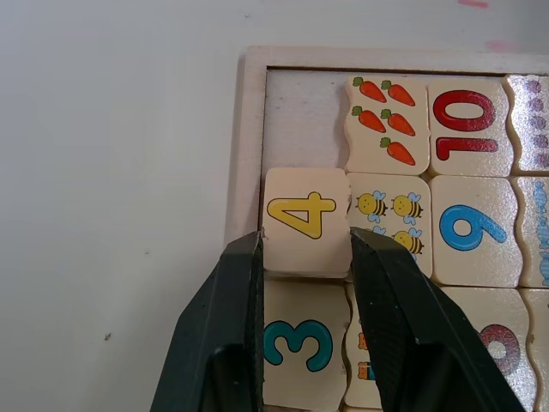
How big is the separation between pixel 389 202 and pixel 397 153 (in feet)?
0.057

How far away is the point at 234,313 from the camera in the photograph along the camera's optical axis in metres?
0.063

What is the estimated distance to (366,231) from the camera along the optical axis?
3.78 inches

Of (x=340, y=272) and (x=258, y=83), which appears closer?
(x=340, y=272)

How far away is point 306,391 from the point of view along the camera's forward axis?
99 millimetres

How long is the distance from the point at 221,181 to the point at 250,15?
68mm

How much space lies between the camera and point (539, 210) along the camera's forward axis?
0.355 ft

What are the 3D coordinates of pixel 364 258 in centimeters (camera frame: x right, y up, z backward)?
(2.3, -1.4, -8.7)

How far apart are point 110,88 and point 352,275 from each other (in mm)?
109

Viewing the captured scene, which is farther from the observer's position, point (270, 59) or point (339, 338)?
point (270, 59)

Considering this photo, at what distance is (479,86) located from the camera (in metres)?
0.119

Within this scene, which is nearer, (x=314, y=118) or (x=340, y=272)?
(x=340, y=272)

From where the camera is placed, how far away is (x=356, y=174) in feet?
0.369

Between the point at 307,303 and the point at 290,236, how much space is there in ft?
0.072

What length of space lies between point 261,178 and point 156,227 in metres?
0.039

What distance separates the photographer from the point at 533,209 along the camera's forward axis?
10.8 centimetres

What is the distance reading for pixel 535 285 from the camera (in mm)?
104

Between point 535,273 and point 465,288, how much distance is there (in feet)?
0.076

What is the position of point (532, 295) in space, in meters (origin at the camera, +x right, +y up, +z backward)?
(0.080, -0.028, -0.103)

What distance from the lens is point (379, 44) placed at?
0.413 feet

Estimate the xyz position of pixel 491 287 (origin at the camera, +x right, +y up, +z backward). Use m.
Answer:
(0.068, -0.026, -0.104)
